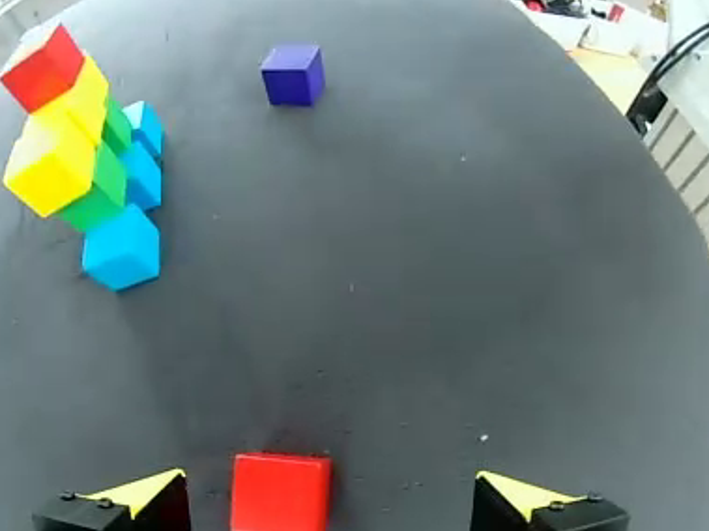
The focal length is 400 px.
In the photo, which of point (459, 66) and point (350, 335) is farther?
point (459, 66)

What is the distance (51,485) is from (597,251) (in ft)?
1.048

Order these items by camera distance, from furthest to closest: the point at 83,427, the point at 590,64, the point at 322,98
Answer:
the point at 590,64, the point at 322,98, the point at 83,427

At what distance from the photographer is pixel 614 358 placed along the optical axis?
0.521 feet

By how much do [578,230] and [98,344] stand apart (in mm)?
265

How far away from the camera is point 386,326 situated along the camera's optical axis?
0.561 ft

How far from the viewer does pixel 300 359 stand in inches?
6.50

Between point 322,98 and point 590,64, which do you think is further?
point 590,64

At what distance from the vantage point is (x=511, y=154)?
21.7 centimetres

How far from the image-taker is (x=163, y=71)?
0.283 meters

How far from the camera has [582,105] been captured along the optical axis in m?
0.243

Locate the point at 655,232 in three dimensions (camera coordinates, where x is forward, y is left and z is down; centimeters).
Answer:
(19.2, -18.6, -3.0)

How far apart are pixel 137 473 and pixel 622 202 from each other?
0.304m

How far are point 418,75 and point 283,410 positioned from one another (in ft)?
0.762

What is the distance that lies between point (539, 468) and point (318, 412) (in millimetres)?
100

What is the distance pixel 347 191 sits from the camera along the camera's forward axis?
0.206 metres

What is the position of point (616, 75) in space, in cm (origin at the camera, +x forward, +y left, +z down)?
(151.3, -132.4, -103.2)

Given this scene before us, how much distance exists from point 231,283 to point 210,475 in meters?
0.091

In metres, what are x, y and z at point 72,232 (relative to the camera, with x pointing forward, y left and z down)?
(0.209, 0.182, -0.030)

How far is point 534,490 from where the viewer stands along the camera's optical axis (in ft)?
0.268

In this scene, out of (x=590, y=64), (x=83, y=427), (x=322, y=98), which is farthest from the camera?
(x=590, y=64)

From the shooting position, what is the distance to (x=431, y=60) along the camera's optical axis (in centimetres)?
26.3

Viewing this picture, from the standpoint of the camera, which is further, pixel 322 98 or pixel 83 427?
pixel 322 98
